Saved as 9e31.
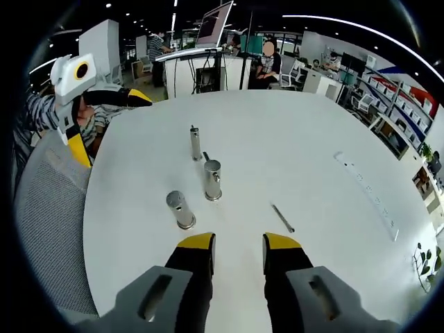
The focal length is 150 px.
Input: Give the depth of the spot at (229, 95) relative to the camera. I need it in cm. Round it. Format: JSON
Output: {"value_cm": 48}
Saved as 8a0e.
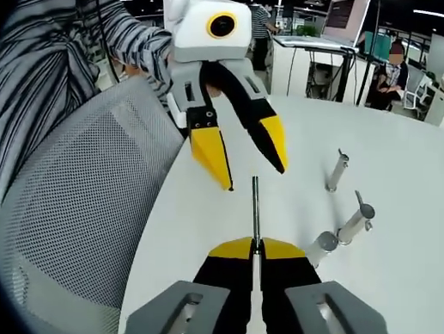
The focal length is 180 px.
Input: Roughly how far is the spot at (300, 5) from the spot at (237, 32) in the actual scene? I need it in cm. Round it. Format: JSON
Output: {"value_cm": 492}
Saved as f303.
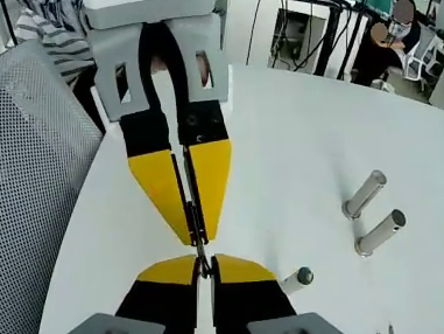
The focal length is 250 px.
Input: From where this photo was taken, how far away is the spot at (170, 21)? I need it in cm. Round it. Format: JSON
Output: {"value_cm": 12}
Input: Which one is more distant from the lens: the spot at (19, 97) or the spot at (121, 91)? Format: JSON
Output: {"value": "spot at (19, 97)"}
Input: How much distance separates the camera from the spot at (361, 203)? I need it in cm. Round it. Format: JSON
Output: {"value_cm": 24}
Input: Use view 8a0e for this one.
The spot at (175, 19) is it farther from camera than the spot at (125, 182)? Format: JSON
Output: {"value": false}
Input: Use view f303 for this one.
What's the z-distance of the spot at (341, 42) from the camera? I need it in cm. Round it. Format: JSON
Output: {"value_cm": 168}
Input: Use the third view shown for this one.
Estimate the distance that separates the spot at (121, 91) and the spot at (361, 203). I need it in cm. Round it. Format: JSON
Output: {"value_cm": 25}
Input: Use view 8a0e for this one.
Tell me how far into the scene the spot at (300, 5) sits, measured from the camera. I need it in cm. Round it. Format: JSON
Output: {"value_cm": 276}
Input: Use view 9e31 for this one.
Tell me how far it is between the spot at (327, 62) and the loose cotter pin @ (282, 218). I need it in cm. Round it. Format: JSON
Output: {"value_cm": 467}
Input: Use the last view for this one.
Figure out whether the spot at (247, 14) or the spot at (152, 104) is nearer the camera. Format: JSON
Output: {"value": "spot at (152, 104)"}
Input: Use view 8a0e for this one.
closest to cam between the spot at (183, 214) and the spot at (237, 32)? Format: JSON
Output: {"value": "spot at (237, 32)"}
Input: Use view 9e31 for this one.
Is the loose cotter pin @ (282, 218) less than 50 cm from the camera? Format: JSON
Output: {"value": true}
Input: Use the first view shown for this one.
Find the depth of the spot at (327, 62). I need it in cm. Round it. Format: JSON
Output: {"value_cm": 255}
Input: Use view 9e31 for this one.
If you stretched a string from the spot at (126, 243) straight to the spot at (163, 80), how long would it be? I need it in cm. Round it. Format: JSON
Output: {"value_cm": 384}
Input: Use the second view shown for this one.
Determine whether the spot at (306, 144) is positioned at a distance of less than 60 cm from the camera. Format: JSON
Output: {"value": true}
